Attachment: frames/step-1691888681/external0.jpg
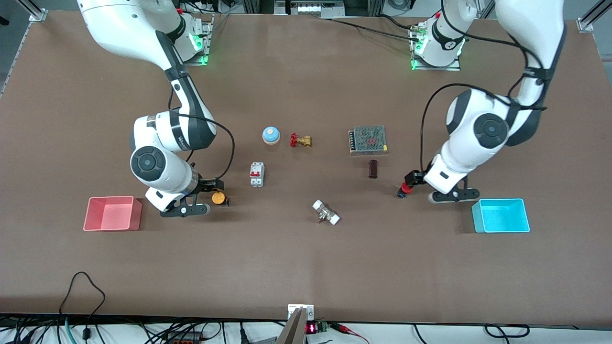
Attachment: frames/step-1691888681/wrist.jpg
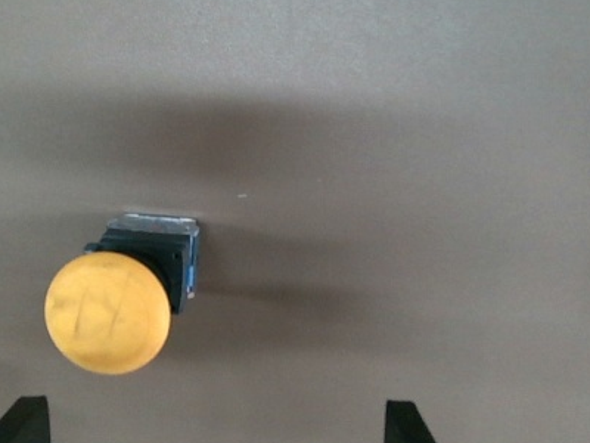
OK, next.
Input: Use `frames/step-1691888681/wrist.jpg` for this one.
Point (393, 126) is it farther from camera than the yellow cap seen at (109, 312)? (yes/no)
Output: yes
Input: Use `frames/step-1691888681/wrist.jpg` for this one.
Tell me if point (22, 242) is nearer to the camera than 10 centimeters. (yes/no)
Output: no
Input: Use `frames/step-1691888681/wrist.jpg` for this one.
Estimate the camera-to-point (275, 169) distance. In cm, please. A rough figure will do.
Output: That's 24 centimeters.
